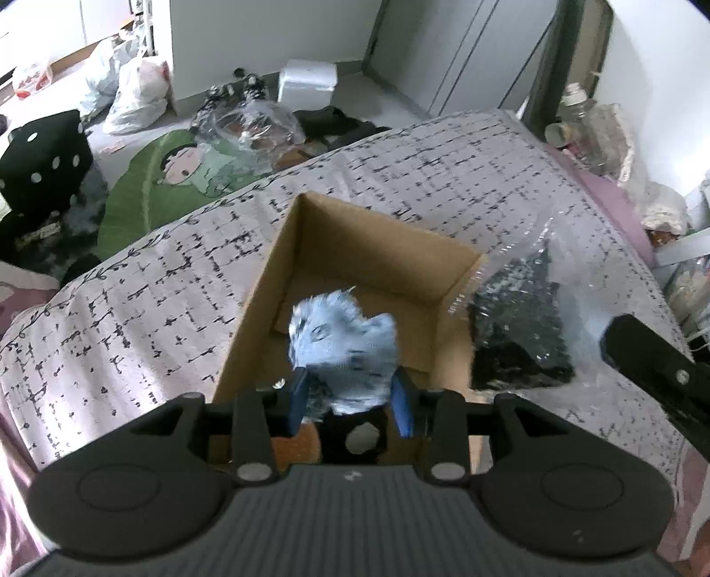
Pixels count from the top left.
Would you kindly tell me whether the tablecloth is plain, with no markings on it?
No, the tablecloth is covered in dark printed markings.

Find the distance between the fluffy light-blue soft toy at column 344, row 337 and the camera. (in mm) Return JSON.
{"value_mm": 138}

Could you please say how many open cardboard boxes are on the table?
There is one open cardboard box on the table.

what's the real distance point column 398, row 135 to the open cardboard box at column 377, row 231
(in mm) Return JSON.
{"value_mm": 249}

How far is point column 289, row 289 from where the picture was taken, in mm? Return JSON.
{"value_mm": 292}

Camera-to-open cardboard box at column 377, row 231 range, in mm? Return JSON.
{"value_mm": 250}

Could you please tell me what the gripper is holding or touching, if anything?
A crumpled light-blue object

